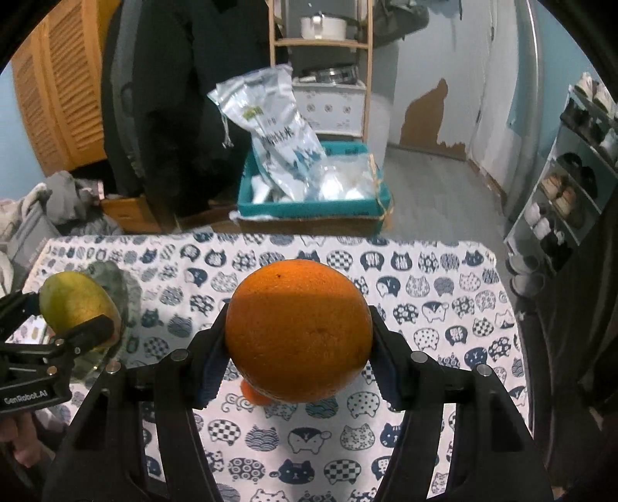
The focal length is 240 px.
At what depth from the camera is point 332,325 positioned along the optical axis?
79mm

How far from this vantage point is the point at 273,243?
0.393 metres

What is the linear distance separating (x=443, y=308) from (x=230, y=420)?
1.138 ft

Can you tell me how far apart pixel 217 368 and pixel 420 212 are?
117.4cm

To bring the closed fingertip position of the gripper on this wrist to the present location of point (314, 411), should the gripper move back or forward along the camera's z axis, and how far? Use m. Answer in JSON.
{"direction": "forward", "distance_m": 0.115}

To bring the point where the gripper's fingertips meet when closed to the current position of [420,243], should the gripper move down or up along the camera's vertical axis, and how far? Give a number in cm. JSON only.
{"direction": "up", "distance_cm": 4.8}

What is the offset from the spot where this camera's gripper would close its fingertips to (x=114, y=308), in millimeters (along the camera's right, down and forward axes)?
(-140, 8, 7)

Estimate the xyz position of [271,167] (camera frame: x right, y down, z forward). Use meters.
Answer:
(-0.066, -0.200, 0.555)

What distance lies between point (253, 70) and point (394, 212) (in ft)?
2.762

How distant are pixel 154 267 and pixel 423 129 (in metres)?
1.712

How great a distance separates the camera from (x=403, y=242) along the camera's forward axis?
38.3 centimetres

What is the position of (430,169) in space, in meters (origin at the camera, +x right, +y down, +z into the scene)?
(0.857, -0.523, 1.316)

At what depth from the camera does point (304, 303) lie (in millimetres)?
81

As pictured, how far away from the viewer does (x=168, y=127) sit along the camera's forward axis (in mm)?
477

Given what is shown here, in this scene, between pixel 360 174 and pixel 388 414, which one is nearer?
pixel 388 414

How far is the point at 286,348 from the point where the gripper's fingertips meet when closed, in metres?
0.054

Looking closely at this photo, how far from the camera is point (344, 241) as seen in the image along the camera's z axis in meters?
0.390

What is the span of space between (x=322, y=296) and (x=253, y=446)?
0.841ft

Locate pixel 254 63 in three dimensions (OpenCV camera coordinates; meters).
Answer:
(-0.126, -0.530, 0.519)

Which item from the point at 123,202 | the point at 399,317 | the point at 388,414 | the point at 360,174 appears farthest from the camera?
the point at 123,202

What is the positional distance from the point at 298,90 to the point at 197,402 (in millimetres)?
737

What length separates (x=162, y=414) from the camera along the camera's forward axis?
0.045 metres

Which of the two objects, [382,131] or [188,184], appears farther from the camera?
[382,131]

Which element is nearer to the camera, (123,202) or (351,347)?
(351,347)

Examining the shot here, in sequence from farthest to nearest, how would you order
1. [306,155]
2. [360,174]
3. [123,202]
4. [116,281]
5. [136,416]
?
[123,202] → [306,155] → [360,174] → [116,281] → [136,416]

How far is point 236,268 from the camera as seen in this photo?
377 millimetres

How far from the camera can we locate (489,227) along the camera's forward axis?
3.171 feet
